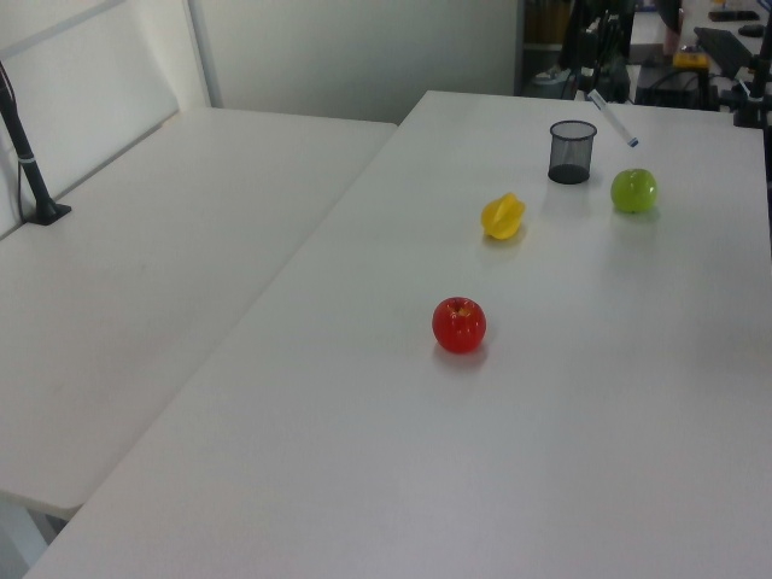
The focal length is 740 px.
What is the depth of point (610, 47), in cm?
116.6
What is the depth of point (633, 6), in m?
1.115
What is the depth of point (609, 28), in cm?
113.1
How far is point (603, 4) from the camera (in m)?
1.107
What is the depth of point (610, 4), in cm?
110.3
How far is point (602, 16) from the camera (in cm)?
111.4
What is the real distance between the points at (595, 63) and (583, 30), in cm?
5.8
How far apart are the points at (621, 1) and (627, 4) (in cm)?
1.1
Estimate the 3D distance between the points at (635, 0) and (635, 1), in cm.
0.2
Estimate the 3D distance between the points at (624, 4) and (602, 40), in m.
0.060
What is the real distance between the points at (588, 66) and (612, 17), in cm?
7.9
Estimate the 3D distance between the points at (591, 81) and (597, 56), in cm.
4.1
